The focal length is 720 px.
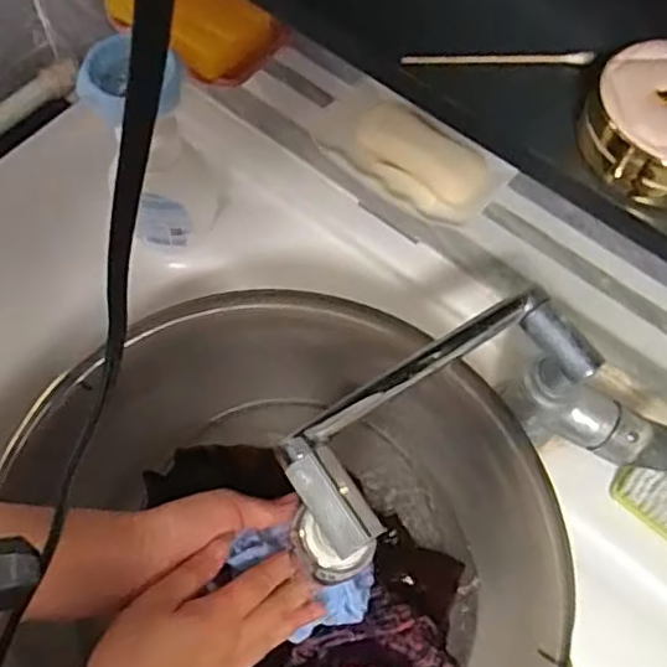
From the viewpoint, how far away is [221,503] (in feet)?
1.507

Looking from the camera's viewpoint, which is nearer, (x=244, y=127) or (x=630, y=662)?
(x=630, y=662)

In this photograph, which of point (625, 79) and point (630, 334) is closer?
point (625, 79)

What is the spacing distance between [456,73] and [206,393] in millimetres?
341

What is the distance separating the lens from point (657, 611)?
0.588 metres

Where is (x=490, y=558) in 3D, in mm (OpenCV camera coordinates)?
(121, 174, 554)

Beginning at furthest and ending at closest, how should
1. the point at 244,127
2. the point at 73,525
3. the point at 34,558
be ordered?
the point at 244,127, the point at 73,525, the point at 34,558

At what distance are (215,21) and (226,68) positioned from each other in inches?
1.68

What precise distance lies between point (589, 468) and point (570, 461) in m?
0.016

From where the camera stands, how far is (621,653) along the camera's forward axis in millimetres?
598

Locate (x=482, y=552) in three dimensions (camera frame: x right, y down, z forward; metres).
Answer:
(0.116, 0.171, 0.558)

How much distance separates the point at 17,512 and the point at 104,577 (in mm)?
64

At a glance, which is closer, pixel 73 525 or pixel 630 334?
pixel 73 525

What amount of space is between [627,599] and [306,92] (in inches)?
19.71

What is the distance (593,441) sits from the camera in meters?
0.498

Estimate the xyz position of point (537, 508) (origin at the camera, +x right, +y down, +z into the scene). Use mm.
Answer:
(138, 119, 484)

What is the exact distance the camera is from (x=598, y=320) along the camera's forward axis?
53.2cm

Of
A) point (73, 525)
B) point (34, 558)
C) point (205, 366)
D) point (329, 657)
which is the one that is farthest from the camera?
point (205, 366)

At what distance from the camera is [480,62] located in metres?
0.345

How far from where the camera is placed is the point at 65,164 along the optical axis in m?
0.642

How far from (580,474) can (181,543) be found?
33.7cm

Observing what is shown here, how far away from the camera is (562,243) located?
50.3 centimetres

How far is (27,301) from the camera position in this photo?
1.995 ft
